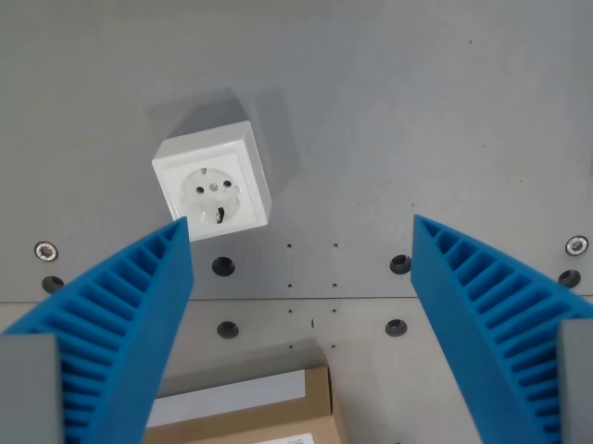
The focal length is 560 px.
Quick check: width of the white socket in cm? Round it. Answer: 7 cm.
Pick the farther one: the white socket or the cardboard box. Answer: The cardboard box.
